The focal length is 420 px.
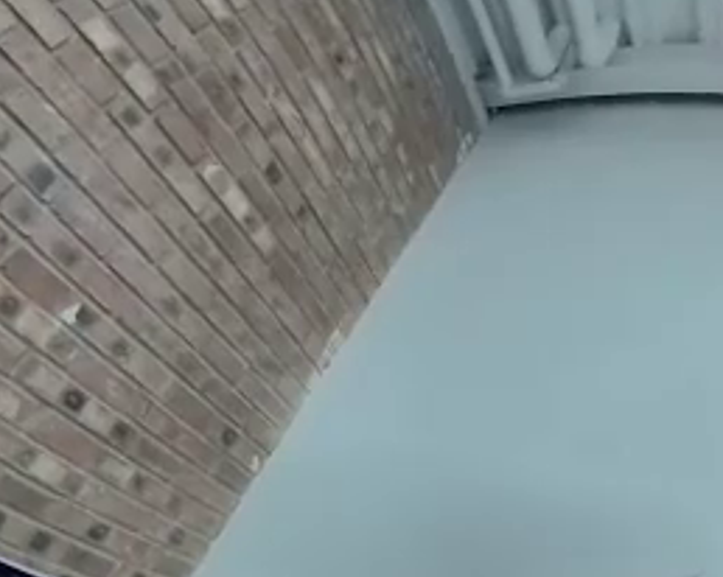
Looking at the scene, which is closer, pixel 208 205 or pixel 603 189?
pixel 208 205

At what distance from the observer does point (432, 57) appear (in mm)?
1392

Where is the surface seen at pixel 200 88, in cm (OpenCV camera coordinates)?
(-28.1, -38.5, 76.5)

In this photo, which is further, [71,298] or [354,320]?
[354,320]

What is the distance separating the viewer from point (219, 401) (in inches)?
31.22

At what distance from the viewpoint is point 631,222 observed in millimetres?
1038

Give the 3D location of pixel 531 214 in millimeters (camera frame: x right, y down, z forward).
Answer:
(459, -214, 1186)

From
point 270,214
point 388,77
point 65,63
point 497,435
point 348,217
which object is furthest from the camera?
point 388,77

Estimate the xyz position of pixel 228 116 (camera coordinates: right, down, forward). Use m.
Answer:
(-0.243, -0.342, 0.813)

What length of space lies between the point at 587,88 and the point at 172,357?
5.252 feet

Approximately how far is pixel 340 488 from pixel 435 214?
88.1 centimetres

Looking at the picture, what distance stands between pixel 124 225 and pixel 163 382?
282mm

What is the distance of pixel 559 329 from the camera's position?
873 mm

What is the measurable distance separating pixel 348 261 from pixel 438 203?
44.4cm

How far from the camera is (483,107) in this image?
5.489 feet

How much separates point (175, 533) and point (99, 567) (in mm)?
169

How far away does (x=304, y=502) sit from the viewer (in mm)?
776

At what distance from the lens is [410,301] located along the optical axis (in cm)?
109.6

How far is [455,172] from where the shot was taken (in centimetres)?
148.8

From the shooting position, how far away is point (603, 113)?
4.830ft

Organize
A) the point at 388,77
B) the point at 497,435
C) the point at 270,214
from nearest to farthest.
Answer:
the point at 497,435, the point at 270,214, the point at 388,77

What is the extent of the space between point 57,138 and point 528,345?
91.9cm
